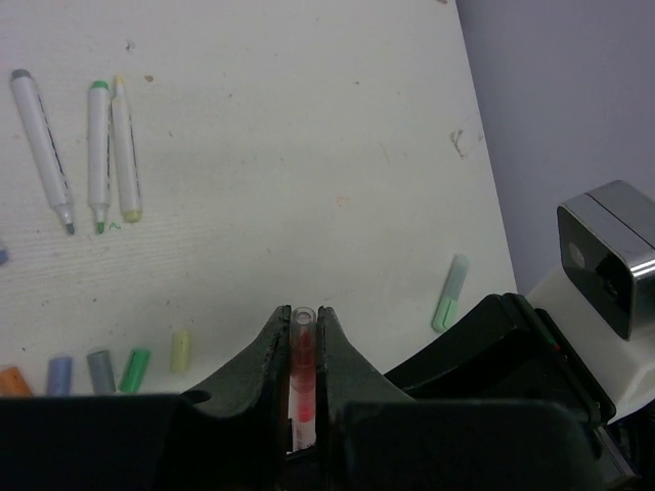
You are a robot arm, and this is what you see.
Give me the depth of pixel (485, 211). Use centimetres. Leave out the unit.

63

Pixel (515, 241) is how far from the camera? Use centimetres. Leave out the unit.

72

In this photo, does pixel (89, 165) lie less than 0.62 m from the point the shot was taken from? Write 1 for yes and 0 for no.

1

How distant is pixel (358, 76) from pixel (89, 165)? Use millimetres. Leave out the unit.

324

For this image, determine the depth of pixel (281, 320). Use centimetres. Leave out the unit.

13

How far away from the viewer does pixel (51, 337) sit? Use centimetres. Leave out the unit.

26

